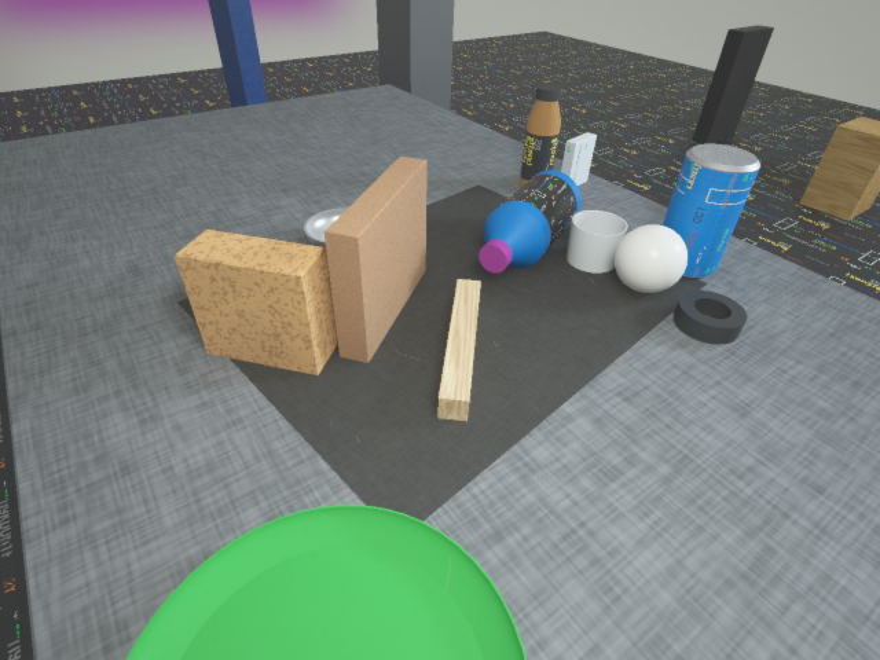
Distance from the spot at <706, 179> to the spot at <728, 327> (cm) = 14.2
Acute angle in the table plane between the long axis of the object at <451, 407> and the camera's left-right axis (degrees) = 83
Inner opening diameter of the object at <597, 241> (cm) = 5.4
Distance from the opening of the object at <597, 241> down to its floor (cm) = 3.7
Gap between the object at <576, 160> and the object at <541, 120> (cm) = 1.1
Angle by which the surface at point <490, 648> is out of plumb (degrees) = 63
